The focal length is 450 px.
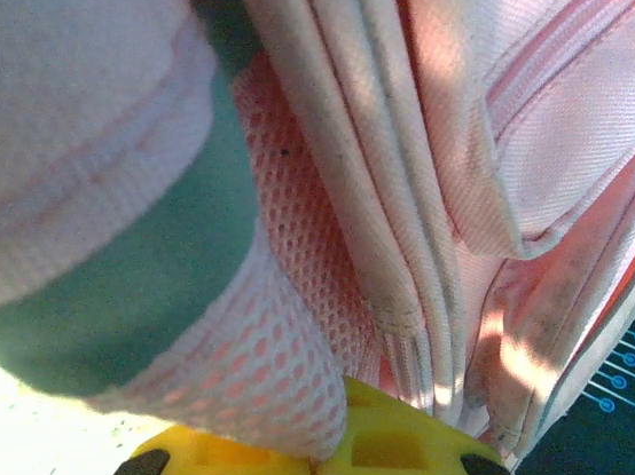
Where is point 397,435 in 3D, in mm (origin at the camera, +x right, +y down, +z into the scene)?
(12, 31, 69)

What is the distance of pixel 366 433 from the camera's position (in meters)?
0.069

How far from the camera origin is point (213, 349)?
1.92 inches

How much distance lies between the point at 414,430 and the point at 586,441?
0.701 meters

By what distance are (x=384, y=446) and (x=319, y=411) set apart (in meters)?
0.018

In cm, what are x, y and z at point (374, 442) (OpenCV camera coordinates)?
(0.9, 3.2, 7.0)

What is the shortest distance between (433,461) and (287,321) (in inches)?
1.13

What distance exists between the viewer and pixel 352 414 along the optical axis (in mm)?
72

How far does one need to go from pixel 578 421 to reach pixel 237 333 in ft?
2.418

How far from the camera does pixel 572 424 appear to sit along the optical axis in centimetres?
63.3

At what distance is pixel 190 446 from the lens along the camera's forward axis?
64mm

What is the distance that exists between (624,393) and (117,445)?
706 mm

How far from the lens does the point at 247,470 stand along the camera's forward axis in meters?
0.058

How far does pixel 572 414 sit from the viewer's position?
638mm

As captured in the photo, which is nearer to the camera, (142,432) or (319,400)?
(319,400)

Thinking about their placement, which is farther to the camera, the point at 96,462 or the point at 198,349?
the point at 96,462

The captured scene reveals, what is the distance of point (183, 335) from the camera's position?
0.048 metres

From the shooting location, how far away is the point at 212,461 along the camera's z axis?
0.063 m

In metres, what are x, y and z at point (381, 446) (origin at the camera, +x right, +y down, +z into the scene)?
(0.010, 0.033, 0.070)

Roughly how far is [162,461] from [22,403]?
7.4 cm
